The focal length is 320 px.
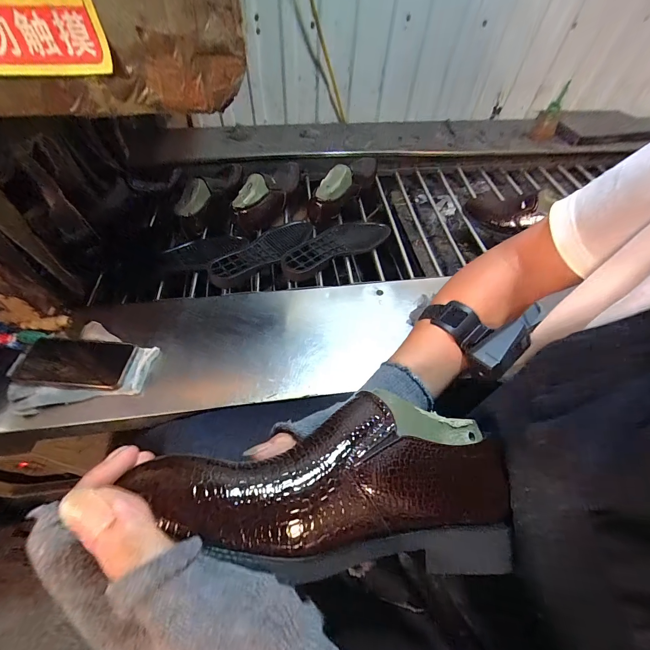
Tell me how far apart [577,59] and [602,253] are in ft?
3.23

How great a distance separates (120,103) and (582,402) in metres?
0.48

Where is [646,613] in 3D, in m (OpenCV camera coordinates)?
(0.168, 0.151, 0.166)

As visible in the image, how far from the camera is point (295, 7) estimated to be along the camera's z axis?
0.83m

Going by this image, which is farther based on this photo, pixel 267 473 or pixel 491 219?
pixel 491 219

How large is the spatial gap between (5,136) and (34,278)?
0.21 meters

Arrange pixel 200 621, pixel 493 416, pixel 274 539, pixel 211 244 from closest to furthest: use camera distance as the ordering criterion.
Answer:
pixel 200 621
pixel 274 539
pixel 493 416
pixel 211 244

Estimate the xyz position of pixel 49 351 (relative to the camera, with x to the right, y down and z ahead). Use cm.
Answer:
(-54.1, 5.3, 62.0)

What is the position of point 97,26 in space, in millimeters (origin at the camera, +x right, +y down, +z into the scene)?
(-194, -255, 269)

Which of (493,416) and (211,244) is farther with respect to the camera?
(211,244)

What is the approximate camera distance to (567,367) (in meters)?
0.24

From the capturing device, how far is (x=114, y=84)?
0.30m

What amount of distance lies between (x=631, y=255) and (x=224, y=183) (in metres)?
0.78

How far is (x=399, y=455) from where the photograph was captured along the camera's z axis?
22.0 centimetres

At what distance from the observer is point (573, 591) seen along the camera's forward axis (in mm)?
200

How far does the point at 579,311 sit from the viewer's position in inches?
11.03

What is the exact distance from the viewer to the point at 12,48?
0.27m

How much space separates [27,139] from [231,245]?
1.166ft

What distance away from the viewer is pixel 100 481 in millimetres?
164

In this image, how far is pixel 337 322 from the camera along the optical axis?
0.56 m

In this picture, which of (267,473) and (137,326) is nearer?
(267,473)

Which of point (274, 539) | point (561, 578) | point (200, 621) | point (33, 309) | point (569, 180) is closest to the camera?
point (200, 621)

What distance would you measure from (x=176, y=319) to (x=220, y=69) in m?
0.38
